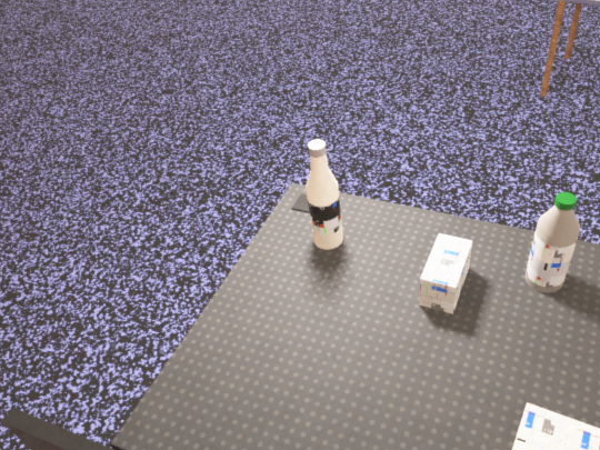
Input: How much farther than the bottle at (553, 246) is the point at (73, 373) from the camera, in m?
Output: 0.85 m
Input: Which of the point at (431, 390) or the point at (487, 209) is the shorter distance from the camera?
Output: the point at (431, 390)
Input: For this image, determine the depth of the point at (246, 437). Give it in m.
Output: 0.85 m
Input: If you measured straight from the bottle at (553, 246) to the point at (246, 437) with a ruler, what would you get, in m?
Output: 0.58 m
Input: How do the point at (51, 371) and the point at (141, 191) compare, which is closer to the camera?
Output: the point at (51, 371)
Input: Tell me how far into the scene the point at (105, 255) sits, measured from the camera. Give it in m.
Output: 2.13 m
